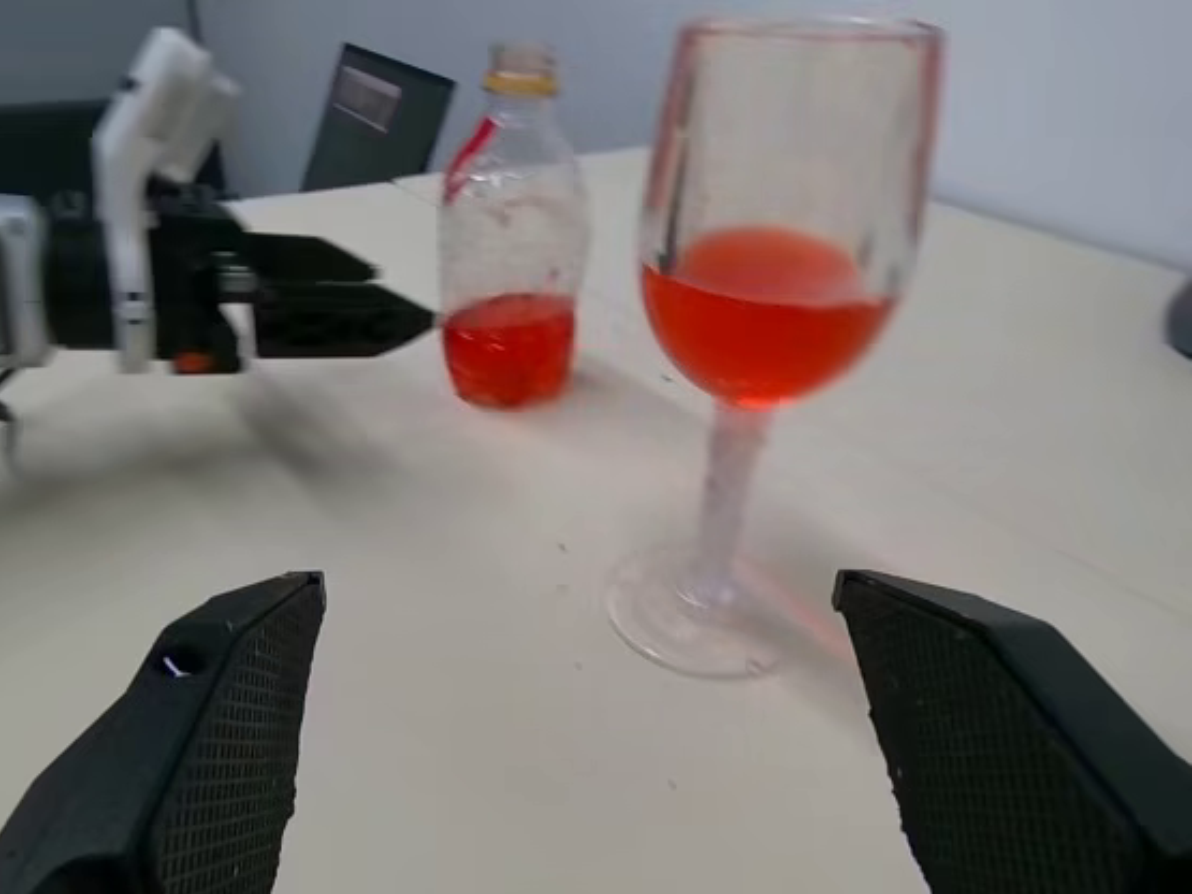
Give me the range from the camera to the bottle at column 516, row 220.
About 35.3 cm from the camera.

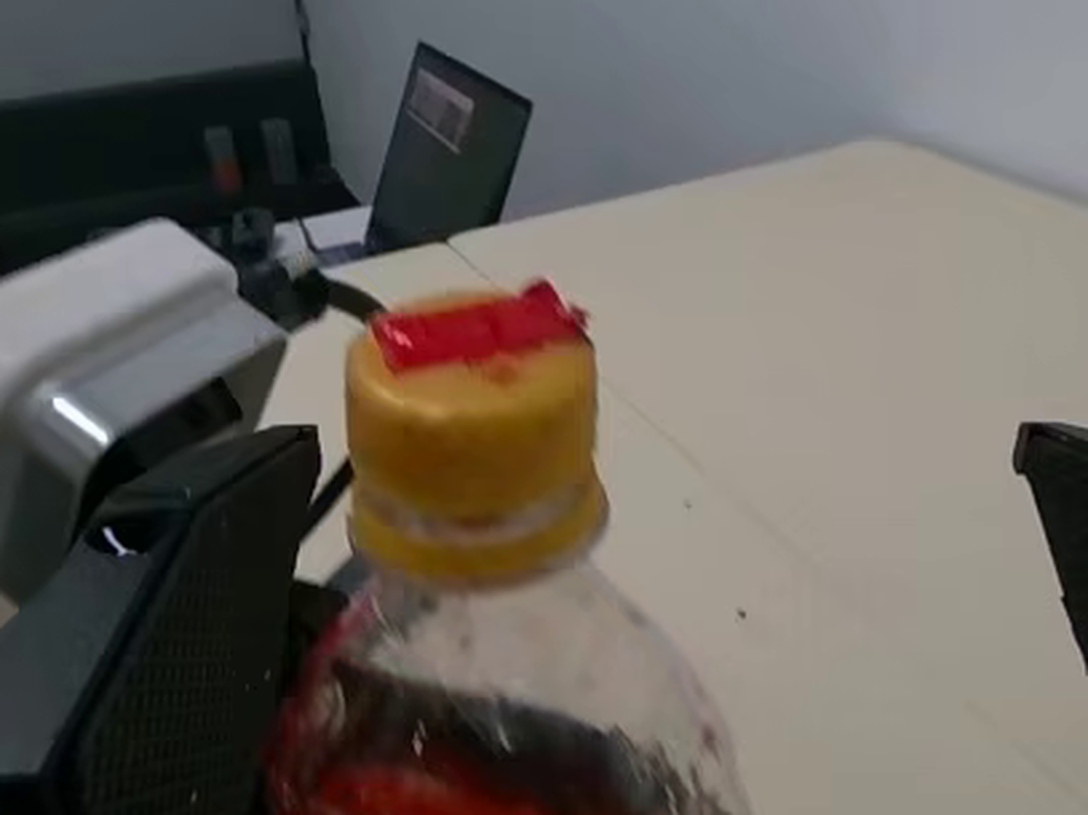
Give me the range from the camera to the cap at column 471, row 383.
About 10.8 cm from the camera.

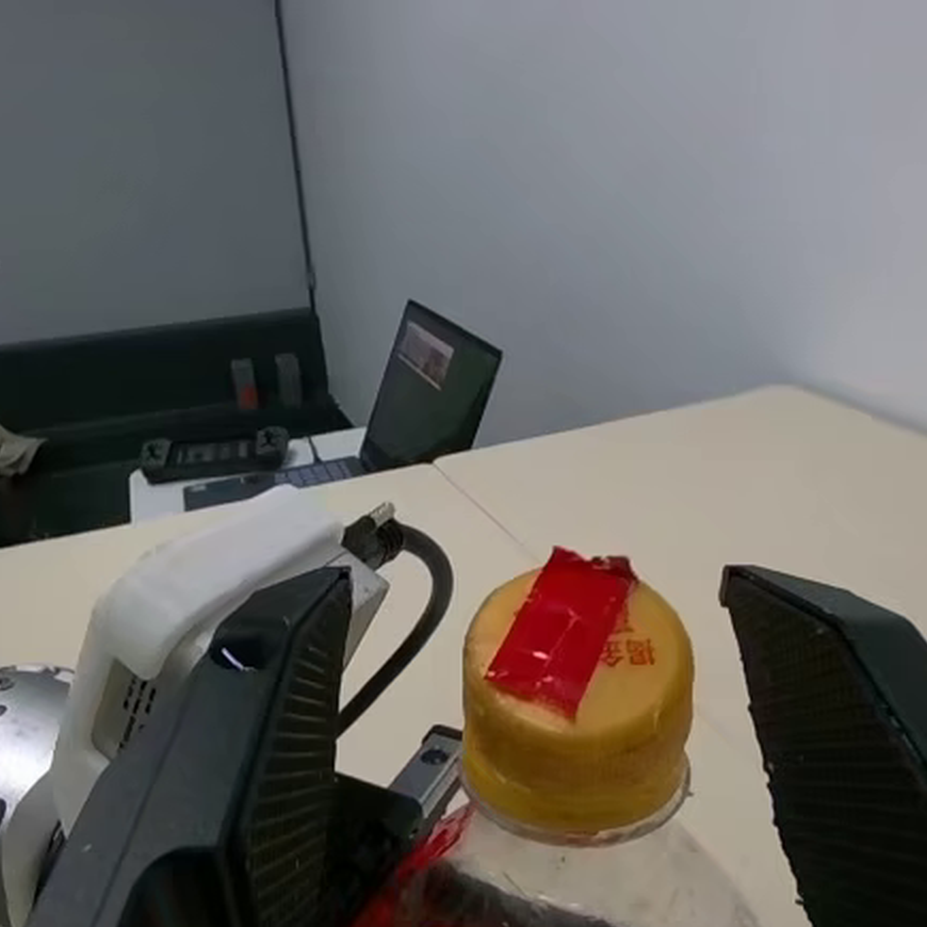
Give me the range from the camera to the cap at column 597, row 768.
About 8.7 cm from the camera.

